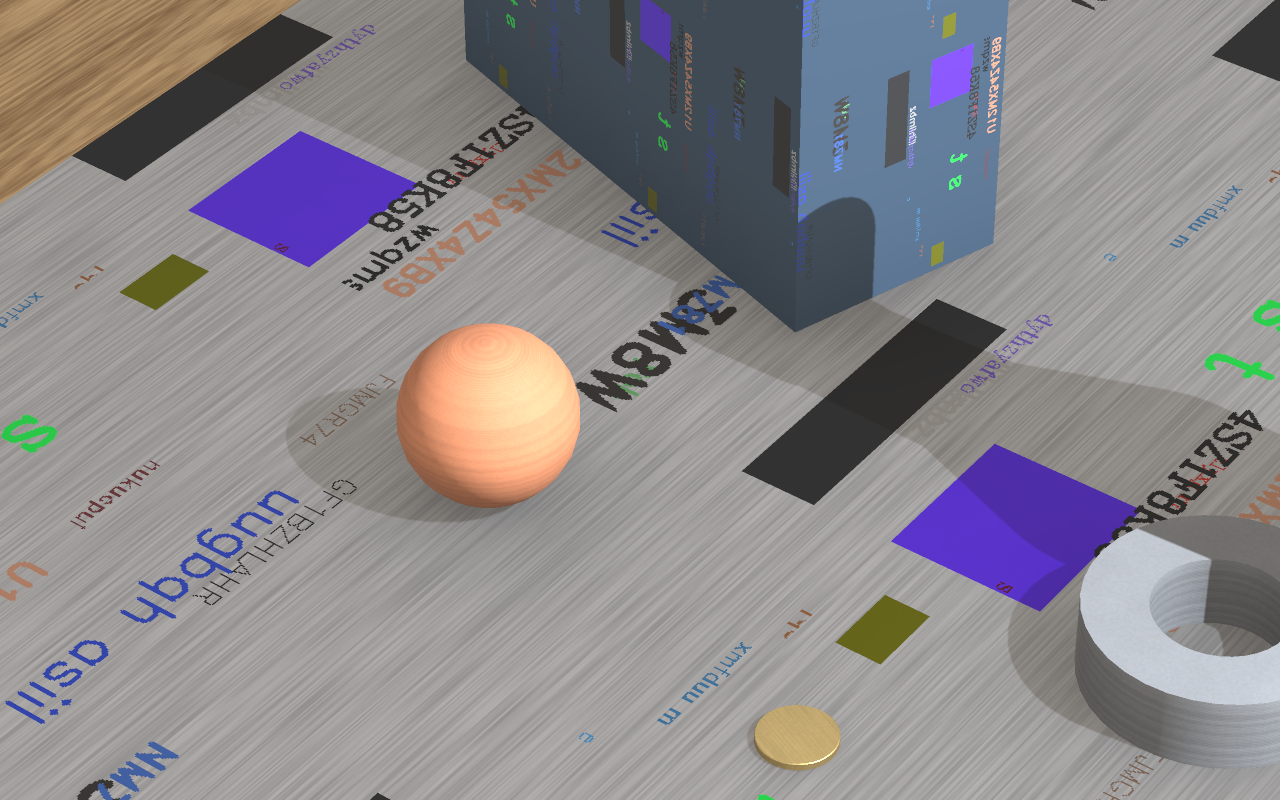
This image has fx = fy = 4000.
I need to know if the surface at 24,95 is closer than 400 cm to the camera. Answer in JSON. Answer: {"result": true}
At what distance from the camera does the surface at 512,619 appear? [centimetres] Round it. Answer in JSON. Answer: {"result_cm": 91}
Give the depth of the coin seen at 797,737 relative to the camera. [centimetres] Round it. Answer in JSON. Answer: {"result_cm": 87}
